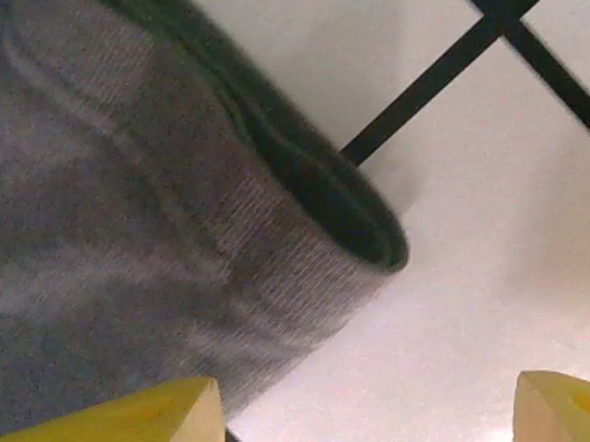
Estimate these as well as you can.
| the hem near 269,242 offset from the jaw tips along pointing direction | 28 mm |
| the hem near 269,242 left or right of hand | left |
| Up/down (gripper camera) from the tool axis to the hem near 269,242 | up |
